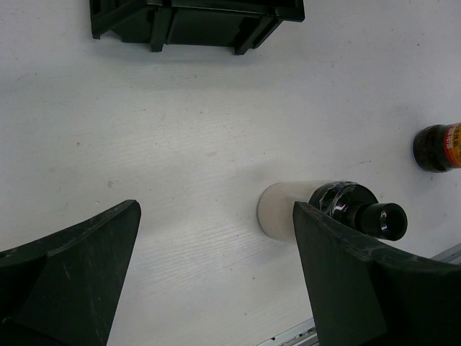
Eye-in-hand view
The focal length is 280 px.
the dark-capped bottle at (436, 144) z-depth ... 36.2 cm
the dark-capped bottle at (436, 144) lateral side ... right
